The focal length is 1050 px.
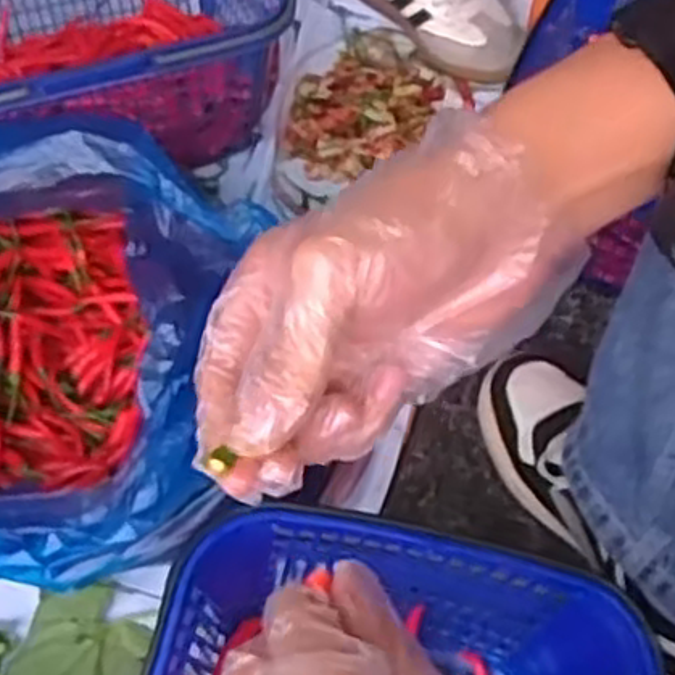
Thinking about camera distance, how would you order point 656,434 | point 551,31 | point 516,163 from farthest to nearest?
point 551,31, point 656,434, point 516,163

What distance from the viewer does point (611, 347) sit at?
2.129 ft

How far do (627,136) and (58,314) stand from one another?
52.3 centimetres

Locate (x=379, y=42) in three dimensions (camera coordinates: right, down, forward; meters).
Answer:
(0.040, -0.281, 0.989)

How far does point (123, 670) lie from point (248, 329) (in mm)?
421

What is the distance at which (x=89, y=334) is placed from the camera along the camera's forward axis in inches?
30.58

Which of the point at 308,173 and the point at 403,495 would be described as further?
the point at 308,173

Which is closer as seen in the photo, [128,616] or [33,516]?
[33,516]

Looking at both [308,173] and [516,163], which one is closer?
[516,163]

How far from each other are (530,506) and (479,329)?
0.44 meters

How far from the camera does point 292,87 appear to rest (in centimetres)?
95.6

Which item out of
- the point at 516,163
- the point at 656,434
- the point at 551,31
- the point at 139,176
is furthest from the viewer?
the point at 551,31

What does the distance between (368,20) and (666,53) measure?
2.281 feet

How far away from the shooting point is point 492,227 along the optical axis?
13.24 inches

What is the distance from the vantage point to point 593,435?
0.67m

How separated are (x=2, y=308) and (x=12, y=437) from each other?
9.5 cm

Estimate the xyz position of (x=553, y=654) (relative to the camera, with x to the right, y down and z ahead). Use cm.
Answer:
(11.8, 17.3, 58.5)

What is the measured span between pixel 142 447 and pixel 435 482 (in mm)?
249

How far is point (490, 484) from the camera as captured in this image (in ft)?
2.59

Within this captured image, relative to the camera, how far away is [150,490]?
62.1 cm

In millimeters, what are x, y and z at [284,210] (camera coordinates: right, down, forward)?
(-45, -109, 896)

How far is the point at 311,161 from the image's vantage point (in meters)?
0.92

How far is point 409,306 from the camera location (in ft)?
1.13
